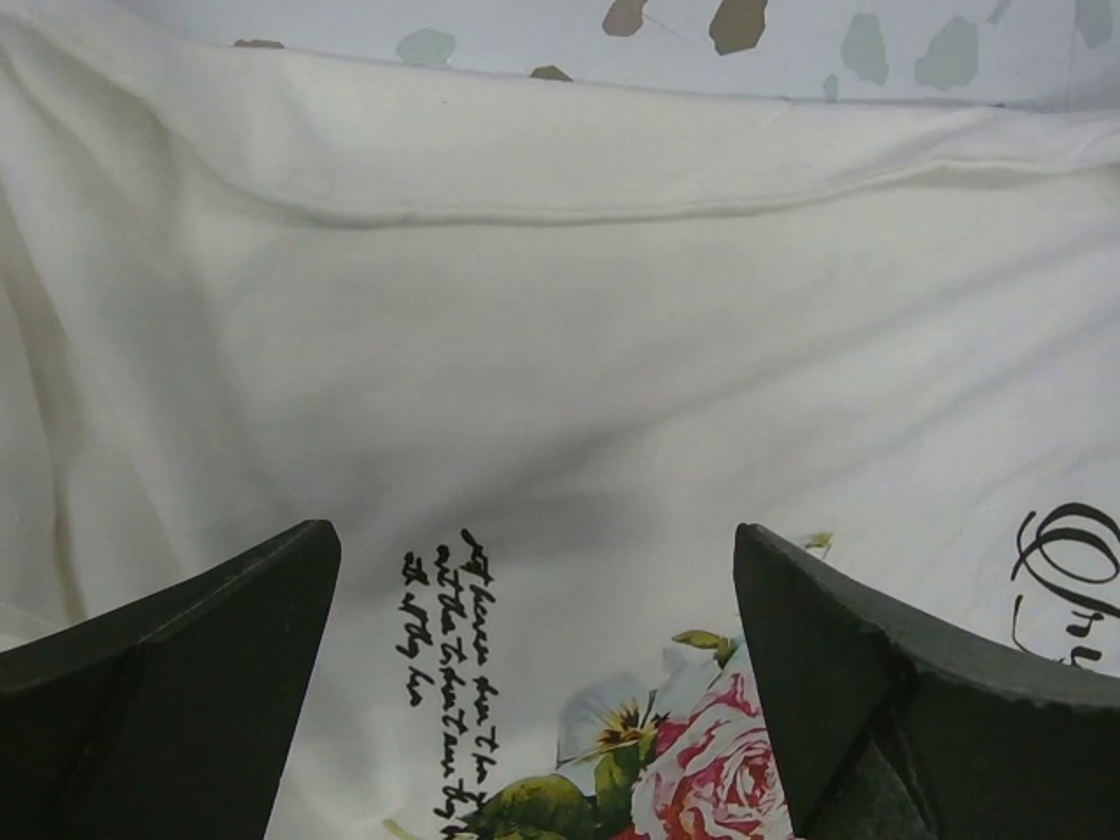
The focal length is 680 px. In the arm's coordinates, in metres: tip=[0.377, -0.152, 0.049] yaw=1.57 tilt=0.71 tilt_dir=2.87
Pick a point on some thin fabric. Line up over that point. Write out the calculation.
Thin fabric: pixel (527, 331)
Where the gripper would land: (506, 492)
Offset right in the picture ~ 0.006 m
Offset up in the picture ~ 0.043 m
Picture right, in the arm's axes = (cos(yaw), sin(yaw)) = (cos(1.57), sin(1.57)) = (0.001, 1.000)
Picture up, in the arm's axes = (-sin(yaw), cos(yaw)) = (-1.000, 0.001)
Move = offset right * picture right + offset up * picture up = 0.006 * (0.001, 1.000) + 0.043 * (-1.000, 0.001) = (-0.043, 0.006) m
New position = tip + move = (0.377, -0.152) + (-0.043, 0.006) = (0.334, -0.146) m
Distance to move = sqrt((-0.043)**2 + 0.006**2) = 0.043 m
Lined up before the move (within 0.02 m)? 0.043 >= 0.02, so no
